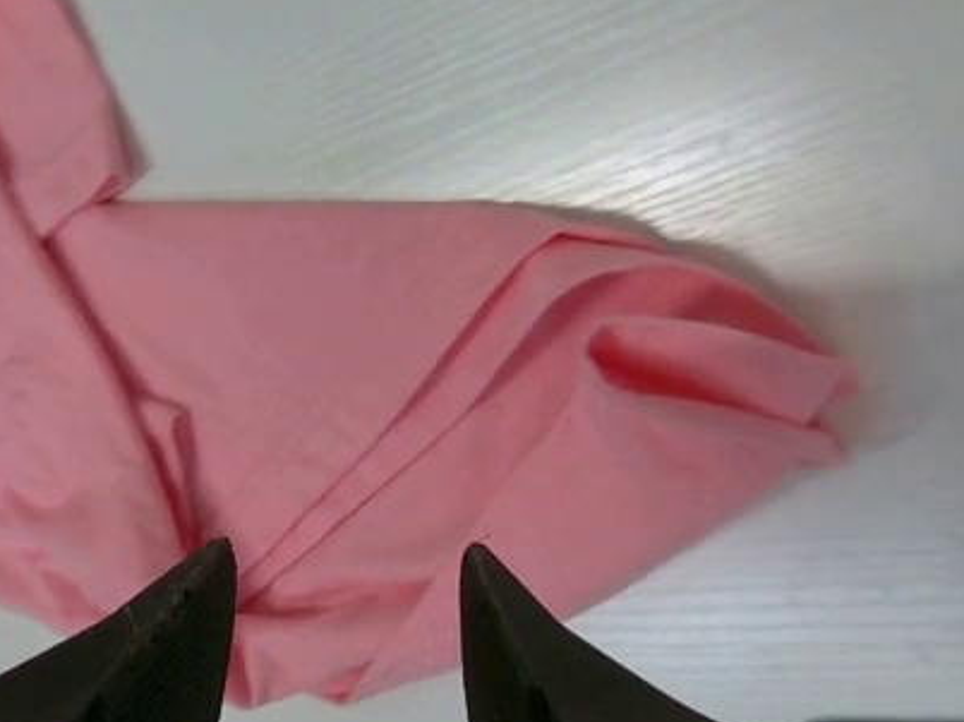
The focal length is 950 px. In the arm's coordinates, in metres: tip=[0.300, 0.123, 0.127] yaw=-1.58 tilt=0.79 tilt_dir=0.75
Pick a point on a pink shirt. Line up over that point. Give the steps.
Pink shirt: pixel (27, 380)
Spot straight below the gripper: (584, 419)
Error right in the picture ≈ -0.223 m
Error up in the picture ≈ -0.026 m (measured in the arm's xy plane; from this camera angle, the point appears above the landing spot)
Picture right, in the arm's axes = (cos(yaw), sin(yaw)) = (cos(-1.58), sin(-1.58)) = (-0.009, -1.000)
Picture up, in the arm's axes = (-sin(yaw), cos(yaw)) = (1.000, -0.009)
Move = error right · picture right + error up · picture up = -0.223 · (-0.009, -1.000) + (-0.026) · (1.000, -0.009) = (-0.024, 0.223) m
Goal = tip + move = (0.300, 0.123) + (-0.024, 0.223) = (0.276, 0.346) m
Distance to move = √((-0.024)² + 0.223²) = 0.224 m
Already lined up (within 0.02 m)? 0.224 ≥ 0.02, so no
